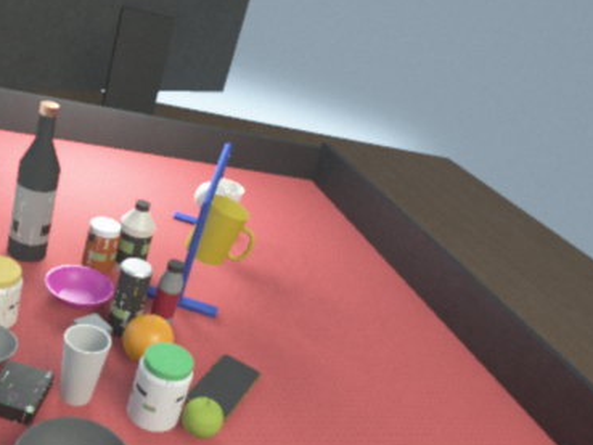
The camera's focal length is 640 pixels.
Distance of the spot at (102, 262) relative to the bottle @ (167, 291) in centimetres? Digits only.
17.8
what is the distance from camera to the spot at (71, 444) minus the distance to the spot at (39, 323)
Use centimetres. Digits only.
-21.7
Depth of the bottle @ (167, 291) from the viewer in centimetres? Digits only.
109.5
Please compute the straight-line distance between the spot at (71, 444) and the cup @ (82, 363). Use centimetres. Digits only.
10.8
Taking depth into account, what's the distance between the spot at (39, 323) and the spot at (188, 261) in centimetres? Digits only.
29.3
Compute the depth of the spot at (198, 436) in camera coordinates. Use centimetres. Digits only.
88.8
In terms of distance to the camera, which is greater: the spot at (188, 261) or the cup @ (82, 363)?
spot at (188, 261)
